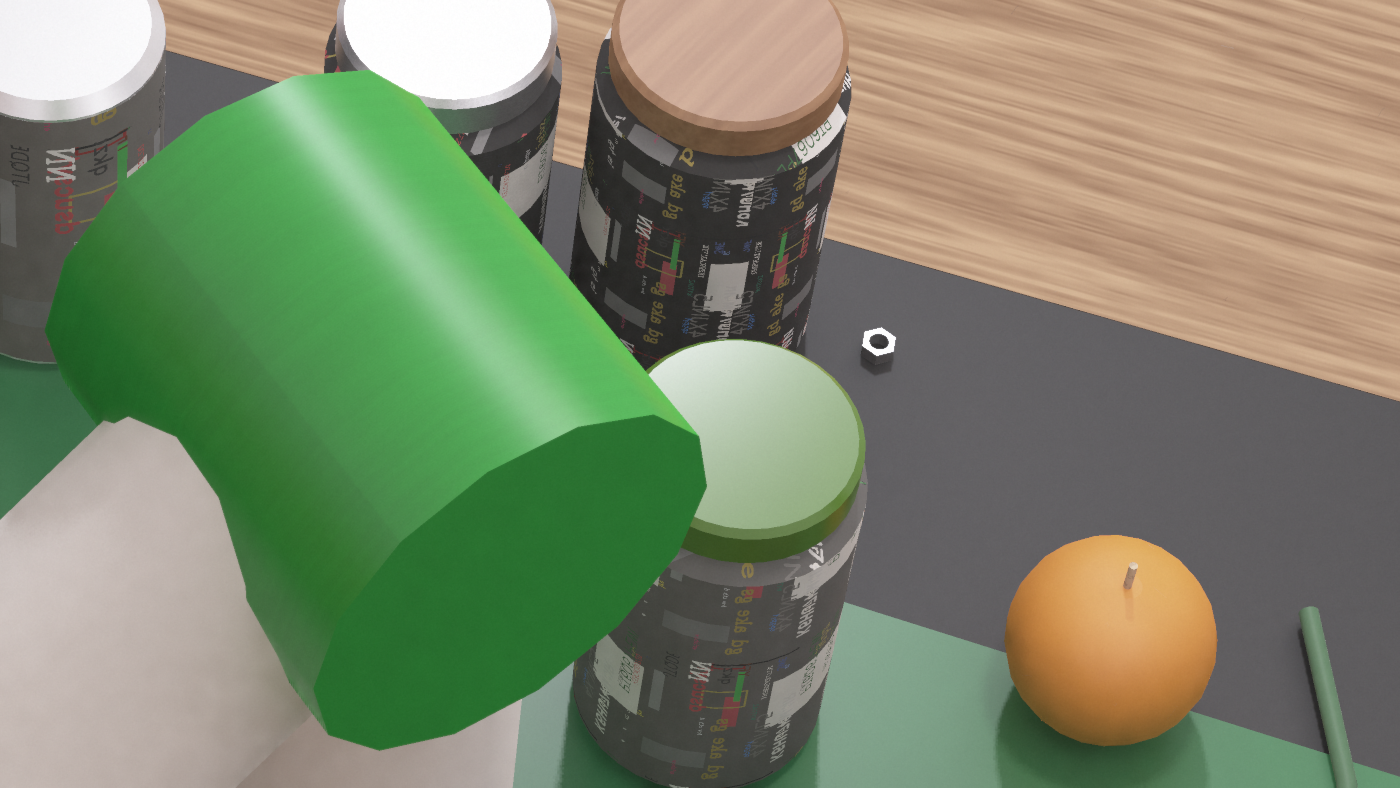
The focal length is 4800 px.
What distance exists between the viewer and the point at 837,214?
2565 mm

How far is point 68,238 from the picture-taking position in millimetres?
1388

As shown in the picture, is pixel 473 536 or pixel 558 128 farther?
pixel 558 128

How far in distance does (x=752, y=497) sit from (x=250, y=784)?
282 mm

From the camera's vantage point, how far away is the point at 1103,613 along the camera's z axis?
53.45 inches

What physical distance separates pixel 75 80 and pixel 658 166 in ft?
0.548

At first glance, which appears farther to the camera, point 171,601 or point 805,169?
point 805,169

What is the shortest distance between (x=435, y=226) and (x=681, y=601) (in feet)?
1.232

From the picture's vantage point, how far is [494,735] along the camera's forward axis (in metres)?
1.020

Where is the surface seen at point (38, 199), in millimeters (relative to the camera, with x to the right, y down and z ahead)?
(-189, -56, 1372)

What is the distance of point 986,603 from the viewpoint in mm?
1425

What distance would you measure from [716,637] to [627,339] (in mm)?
162

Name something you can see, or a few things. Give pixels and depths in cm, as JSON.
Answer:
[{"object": "nut", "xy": [878, 339], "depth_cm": 147.7}]

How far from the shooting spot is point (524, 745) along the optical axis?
1377 millimetres

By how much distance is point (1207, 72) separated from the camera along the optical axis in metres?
2.652

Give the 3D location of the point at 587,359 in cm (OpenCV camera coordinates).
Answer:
(-2.2, -0.7, 92.2)

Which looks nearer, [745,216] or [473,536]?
[473,536]

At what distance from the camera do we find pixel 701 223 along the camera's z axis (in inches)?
54.57
